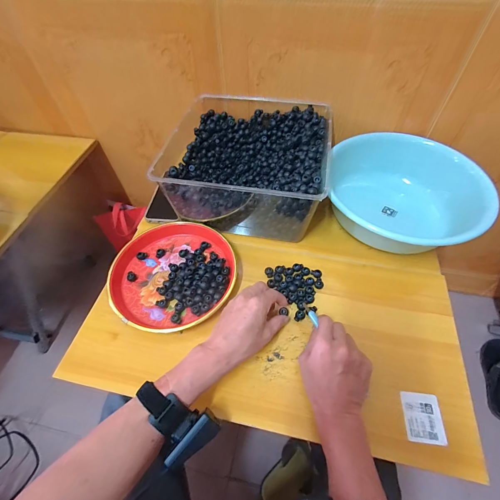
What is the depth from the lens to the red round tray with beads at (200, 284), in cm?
51.1
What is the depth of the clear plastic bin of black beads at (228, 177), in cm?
59.4
